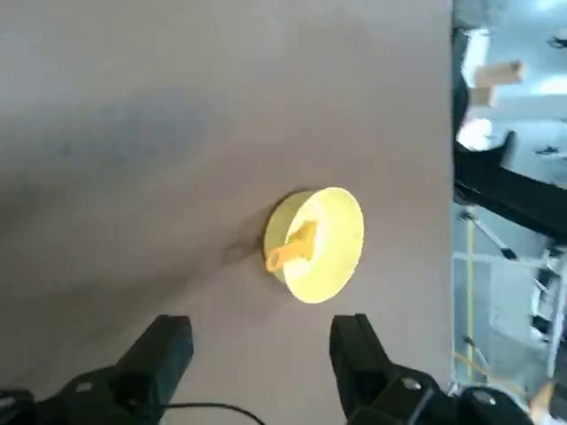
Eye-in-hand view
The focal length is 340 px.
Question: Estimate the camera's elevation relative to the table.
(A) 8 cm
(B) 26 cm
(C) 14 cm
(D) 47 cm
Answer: (B)

